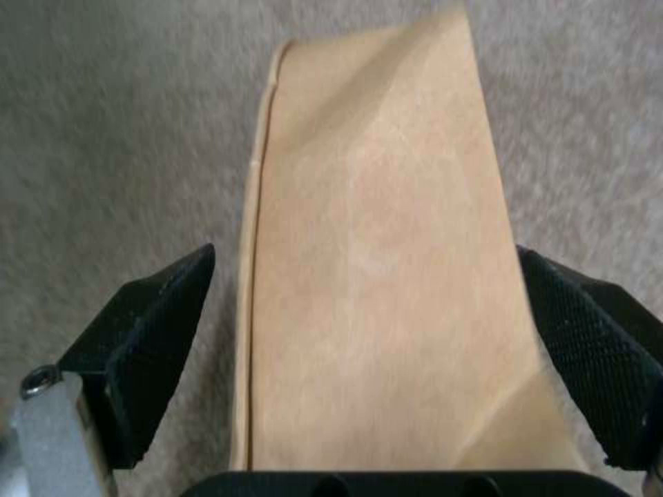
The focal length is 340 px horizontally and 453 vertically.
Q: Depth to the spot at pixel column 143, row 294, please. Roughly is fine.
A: Depth: 9 cm.
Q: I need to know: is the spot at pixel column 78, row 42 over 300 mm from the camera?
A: No.
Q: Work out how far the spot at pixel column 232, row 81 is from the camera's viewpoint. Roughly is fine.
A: Around 20 cm.
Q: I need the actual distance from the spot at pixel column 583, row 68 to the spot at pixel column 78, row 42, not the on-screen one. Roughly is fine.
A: approx 33 cm
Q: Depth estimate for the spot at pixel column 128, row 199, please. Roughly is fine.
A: Approximately 16 cm.
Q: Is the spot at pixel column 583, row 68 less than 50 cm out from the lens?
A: Yes.
